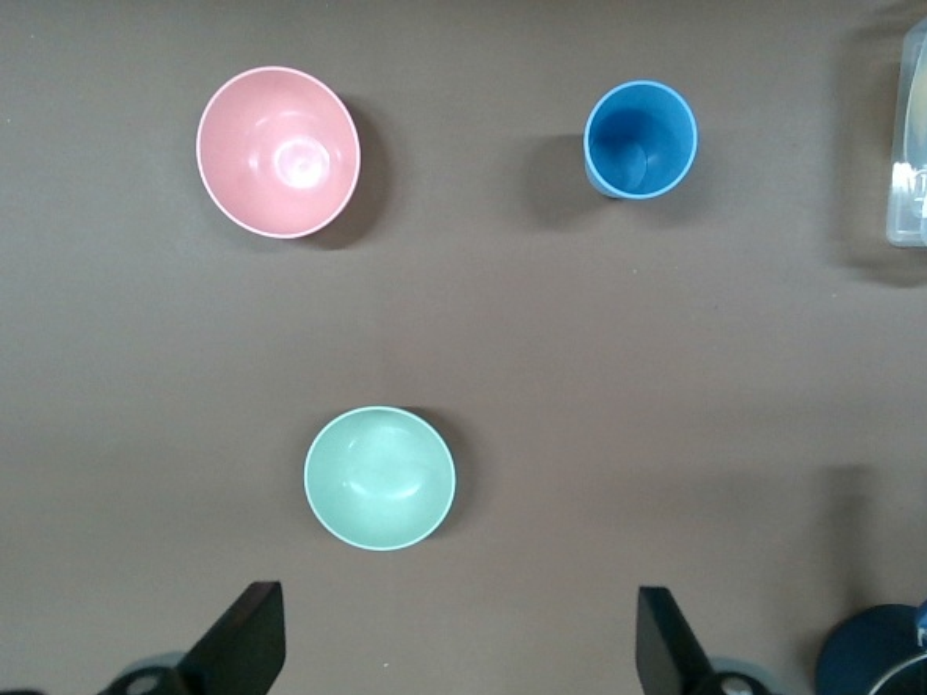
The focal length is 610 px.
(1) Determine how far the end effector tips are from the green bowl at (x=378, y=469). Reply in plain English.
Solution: 442 mm in a straight line.
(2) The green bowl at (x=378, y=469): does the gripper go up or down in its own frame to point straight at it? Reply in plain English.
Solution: Go down.
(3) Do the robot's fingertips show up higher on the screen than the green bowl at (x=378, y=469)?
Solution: No.
